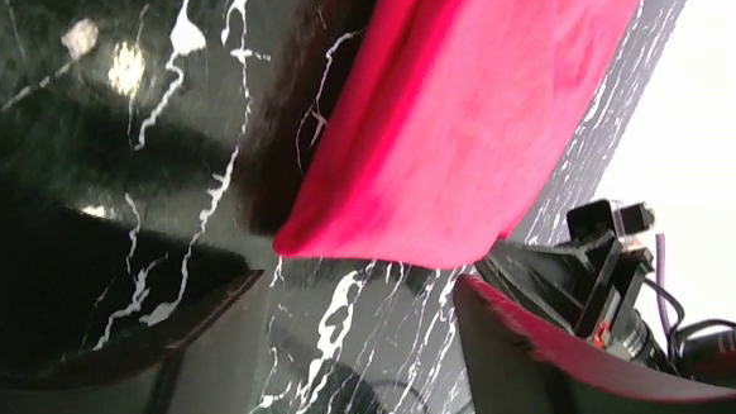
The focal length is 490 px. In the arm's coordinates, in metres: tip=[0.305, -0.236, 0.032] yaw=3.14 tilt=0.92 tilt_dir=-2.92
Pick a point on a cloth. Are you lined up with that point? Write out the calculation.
Cloth: at (503, 12)
Where the gripper would land if it went straight down: (293, 251)
Gap right in the image ≈ 0.091 m
Gap up in the image ≈ 0.059 m
Image right, in the arm's axes = (cos(yaw), sin(yaw)) = (cos(3.14), sin(3.14)) = (-1.000, 0.002)
Image up, in the arm's axes = (-sin(yaw), cos(yaw)) = (-0.002, -1.000)
Move = gap right × image right + gap up × image up = 0.091 × (-1.000, 0.002) + 0.059 × (-0.002, -1.000) = (-0.091, -0.059) m
Target = tip + move = (0.305, -0.236) + (-0.091, -0.059) = (0.214, -0.295) m
Distance to move = √((-0.091)² + (-0.059)²) = 0.108 m
Lined up (within 0.02 m)? 0.108 ≥ 0.02, so no
